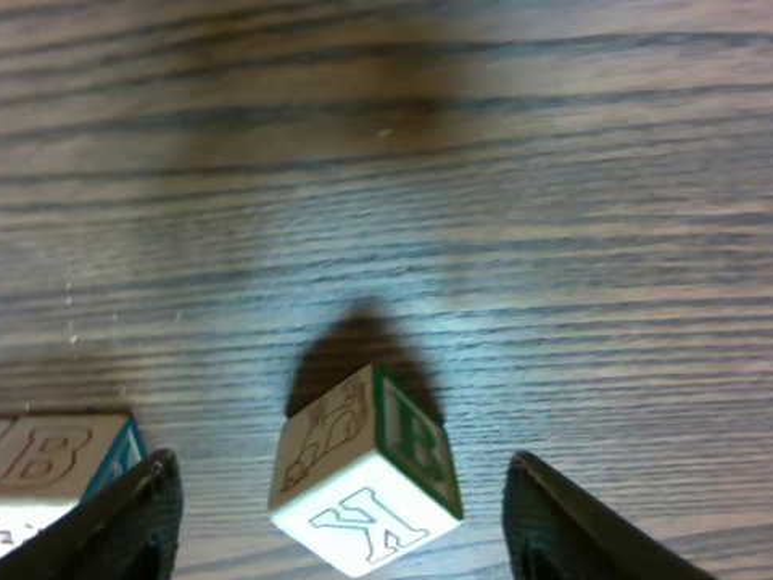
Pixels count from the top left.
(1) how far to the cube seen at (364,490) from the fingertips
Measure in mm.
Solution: 12 mm
